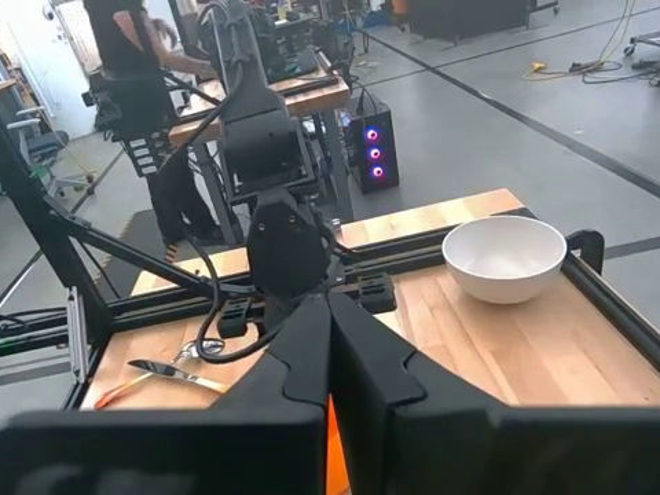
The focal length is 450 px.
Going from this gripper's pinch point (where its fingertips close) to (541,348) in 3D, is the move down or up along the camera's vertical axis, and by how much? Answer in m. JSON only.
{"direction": "down", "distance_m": 0.103}

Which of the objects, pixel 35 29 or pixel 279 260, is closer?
pixel 279 260

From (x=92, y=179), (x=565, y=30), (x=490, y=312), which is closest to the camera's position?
(x=490, y=312)

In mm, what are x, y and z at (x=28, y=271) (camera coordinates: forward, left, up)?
(2892, 2108, -168)

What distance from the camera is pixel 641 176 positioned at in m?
2.577

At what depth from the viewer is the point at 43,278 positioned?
108.37 inches

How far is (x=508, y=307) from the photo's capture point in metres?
0.628

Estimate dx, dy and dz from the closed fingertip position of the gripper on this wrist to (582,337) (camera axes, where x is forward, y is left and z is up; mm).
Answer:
(454, -301, -90)

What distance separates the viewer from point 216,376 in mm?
611

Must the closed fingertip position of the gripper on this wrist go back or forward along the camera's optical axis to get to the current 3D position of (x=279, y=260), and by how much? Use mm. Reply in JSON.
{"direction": "forward", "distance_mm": 238}

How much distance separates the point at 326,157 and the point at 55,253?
1.708 m

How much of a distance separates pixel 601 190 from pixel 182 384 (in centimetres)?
258.7

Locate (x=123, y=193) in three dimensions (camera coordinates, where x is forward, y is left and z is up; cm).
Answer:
(377.1, 183.8, 48.3)

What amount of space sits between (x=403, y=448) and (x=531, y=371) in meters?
0.535

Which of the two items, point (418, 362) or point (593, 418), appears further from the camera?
point (418, 362)

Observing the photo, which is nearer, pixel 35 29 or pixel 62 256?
pixel 62 256

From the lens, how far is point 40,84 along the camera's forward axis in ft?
14.008

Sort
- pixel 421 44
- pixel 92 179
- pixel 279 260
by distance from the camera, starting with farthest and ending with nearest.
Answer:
pixel 421 44 > pixel 92 179 > pixel 279 260

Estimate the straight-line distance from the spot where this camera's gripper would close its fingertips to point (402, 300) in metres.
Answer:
0.584

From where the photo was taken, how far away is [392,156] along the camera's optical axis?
9.573ft

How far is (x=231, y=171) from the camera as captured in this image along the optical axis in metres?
0.391

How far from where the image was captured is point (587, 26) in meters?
5.193

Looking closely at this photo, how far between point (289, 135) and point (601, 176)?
9.050 ft

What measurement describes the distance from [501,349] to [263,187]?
0.368 m

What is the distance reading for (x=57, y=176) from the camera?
411.7 centimetres

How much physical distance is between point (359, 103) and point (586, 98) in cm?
195.2

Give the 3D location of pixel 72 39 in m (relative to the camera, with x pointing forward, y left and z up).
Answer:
(4.261, 2.638, 2.137)
